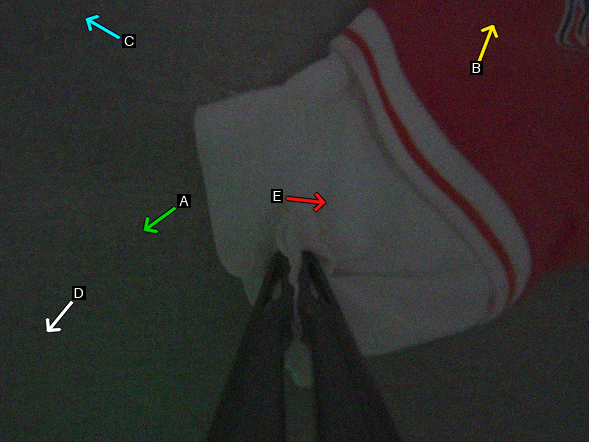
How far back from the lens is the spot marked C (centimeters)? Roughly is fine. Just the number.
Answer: 8
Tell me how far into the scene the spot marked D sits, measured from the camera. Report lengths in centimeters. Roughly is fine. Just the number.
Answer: 9
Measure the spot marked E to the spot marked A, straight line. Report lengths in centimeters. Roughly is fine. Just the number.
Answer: 5
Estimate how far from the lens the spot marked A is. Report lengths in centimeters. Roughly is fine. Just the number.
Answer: 9
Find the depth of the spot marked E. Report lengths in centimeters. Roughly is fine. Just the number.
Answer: 9
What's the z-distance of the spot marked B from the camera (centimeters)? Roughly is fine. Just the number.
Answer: 10
